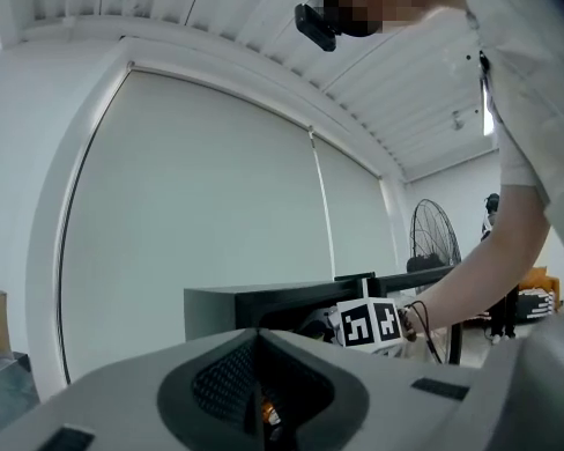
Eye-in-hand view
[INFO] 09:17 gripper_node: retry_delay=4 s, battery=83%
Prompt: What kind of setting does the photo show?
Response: It shows an indoor room with pale walls and a ridged ceiling.

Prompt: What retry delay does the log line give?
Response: 4 s

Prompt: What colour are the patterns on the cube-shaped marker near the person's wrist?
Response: The patterns are black and white.

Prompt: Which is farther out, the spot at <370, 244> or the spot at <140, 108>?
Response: spot at <370, 244>

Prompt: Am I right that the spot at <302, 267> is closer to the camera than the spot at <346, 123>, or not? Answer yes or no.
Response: Yes.

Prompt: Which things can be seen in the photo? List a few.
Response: A fan, a person's arm, a marker cube, large pale panels

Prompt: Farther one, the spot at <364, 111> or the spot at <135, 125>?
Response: spot at <364, 111>

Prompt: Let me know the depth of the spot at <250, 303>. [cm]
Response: 21

